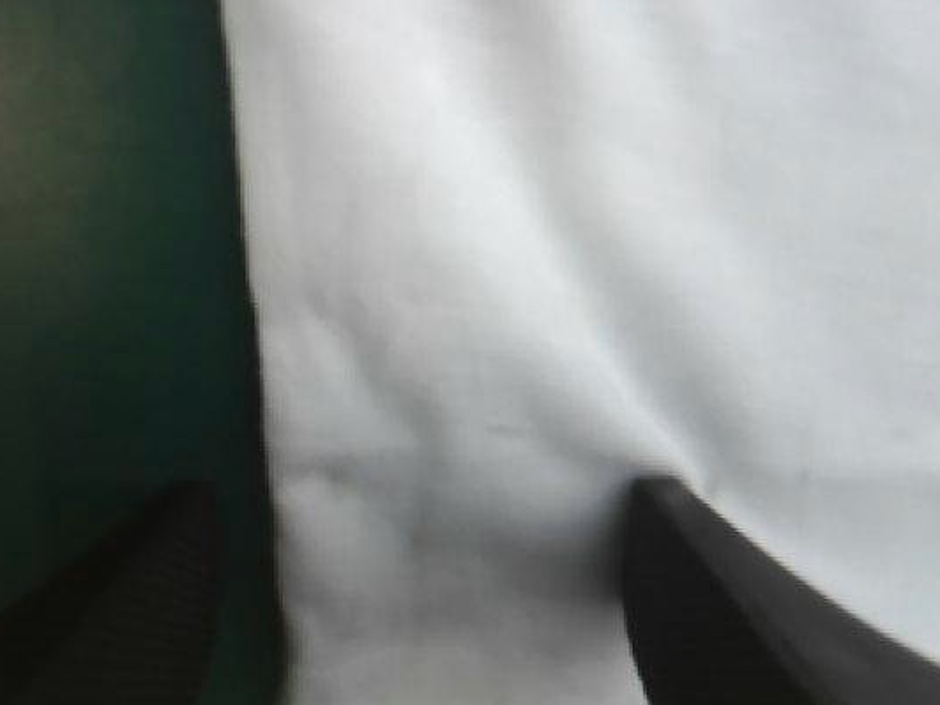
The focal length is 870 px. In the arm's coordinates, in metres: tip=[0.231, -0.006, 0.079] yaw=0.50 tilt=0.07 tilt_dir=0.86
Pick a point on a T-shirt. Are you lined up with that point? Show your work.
T-shirt: at (603, 195)
Where the gripper would land: (431, 539)
Gap right in the picture ≈ 0.022 m
Gap up in the picture ≈ 0.047 m
Picture right, in the arm's axes = (cos(yaw), sin(yaw)) = (cos(0.50), sin(0.50)) = (0.878, 0.479)
Picture up, in the arm's axes = (-sin(yaw), cos(yaw)) = (-0.479, 0.878)
Move = gap right × picture right + gap up × picture up = 0.022 × (0.878, 0.479) + 0.047 × (-0.479, 0.878) = (-0.003, 0.052) m
Goal = tip + move = (0.231, -0.006) + (-0.003, 0.052) = (0.228, 0.046) m
Length of the move = √((-0.003)² + 0.052²) = 0.052 m
Lined up (within 0.02 m)? 0.052 ≥ 0.02, so no
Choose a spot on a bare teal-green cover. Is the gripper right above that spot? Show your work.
Bare teal-green cover: at (37, 195)
Where the gripper would land: (431, 539)
Gap right in the picture ≈ -0.045 m
Gap up in the picture ≈ 0.049 m
Picture right, in the arm's axes = (cos(yaw), sin(yaw)) = (cos(0.50), sin(0.50)) = (0.878, 0.479)
Picture up, in the arm's axes = (-sin(yaw), cos(yaw)) = (-0.479, 0.878)
Move = gap right × picture right + gap up × picture up = -0.045 × (0.878, 0.479) + 0.049 × (-0.479, 0.878) = (-0.063, 0.021) m
Goal = tip + move = (0.231, -0.006) + (-0.063, 0.021) = (0.168, 0.015) m
Length of the move = √((-0.063)² + 0.021²) = 0.066 m
Lined up (within 0.02 m)? 0.066 ≥ 0.02, so no
